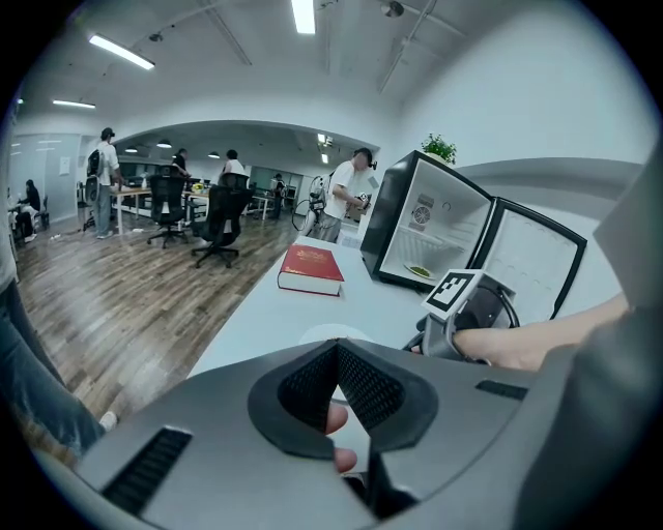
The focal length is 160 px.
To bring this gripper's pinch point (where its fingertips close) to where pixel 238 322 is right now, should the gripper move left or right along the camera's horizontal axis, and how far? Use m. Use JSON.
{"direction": "left", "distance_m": 0.184}

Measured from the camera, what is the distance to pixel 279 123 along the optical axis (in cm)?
200.2

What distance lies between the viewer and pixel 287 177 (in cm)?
467.3

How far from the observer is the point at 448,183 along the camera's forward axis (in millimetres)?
500

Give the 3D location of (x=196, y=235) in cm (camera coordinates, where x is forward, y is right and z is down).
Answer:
(146.1, -158.4, -32.5)

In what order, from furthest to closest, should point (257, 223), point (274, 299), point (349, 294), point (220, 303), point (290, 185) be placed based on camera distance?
point (290, 185), point (257, 223), point (220, 303), point (349, 294), point (274, 299)

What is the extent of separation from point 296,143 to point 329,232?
4299 mm

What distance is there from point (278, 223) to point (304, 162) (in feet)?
6.959

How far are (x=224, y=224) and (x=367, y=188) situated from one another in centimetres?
244.3

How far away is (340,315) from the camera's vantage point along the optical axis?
0.364 m

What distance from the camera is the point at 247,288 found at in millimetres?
1508

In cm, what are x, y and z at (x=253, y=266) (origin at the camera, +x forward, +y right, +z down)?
(196.1, -106.8, 4.1)

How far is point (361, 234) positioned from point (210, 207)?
61.62 inches

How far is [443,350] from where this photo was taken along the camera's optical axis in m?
0.109

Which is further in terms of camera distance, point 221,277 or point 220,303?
point 221,277

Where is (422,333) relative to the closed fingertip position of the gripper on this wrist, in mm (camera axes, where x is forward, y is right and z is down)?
(52, 97, 30)

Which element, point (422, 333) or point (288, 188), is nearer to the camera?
point (422, 333)

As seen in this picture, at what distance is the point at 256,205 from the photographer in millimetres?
5058

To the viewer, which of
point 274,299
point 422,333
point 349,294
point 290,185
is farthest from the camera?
point 290,185

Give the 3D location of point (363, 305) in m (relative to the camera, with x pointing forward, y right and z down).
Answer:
(0.428, 0.084, 0.119)

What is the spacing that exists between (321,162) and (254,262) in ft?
13.114

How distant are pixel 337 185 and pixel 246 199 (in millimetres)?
1058

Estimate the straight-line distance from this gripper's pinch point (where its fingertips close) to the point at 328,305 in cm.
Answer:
28.3

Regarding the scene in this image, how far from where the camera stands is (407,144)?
1608 millimetres

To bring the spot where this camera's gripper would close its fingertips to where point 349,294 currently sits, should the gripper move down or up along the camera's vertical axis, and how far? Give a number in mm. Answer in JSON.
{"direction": "down", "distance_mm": 40}

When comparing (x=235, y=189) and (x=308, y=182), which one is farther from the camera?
(x=308, y=182)

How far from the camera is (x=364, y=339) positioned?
0.288 m
